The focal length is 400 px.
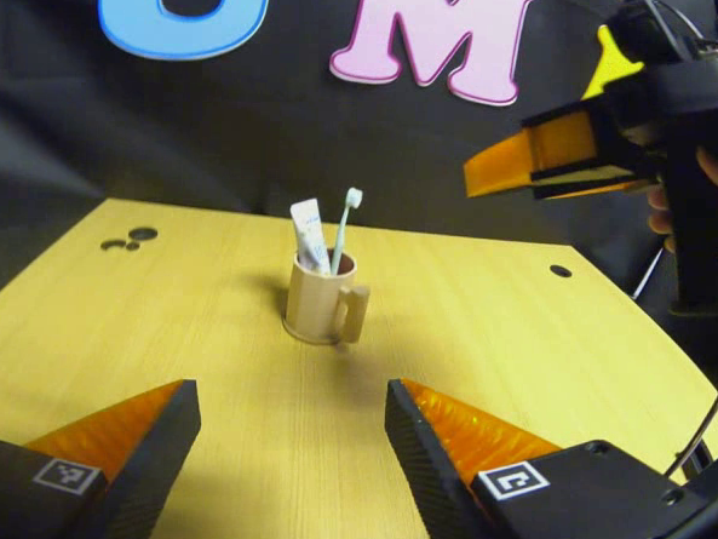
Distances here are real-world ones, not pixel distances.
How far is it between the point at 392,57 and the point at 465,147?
0.233 meters

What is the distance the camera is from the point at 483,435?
114 mm

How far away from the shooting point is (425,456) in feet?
0.354

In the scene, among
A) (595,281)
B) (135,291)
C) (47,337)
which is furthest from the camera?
(595,281)

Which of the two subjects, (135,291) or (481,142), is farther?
(481,142)

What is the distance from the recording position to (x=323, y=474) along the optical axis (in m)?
0.311

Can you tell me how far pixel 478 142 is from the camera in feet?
2.197

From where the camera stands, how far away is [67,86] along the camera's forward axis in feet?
1.507

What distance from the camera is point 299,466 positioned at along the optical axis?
1.029 ft

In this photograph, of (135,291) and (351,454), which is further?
(135,291)

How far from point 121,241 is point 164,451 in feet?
1.872

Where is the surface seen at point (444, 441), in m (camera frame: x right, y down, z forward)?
(0.029, 0.063, 0.113)

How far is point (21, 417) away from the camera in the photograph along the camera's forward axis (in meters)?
0.243

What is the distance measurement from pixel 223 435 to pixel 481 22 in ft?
2.506

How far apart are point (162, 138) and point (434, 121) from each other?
0.490m

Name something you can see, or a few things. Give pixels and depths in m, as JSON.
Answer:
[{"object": "wooden table", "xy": [202, 498], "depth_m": 0.256}, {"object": "beige cup", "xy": [321, 310], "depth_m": 0.458}, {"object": "white toothpaste tube", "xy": [309, 231], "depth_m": 0.441}]

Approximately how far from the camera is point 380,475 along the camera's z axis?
0.320 metres

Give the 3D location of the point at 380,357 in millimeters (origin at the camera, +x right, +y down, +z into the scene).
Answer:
(29, 124, 469)
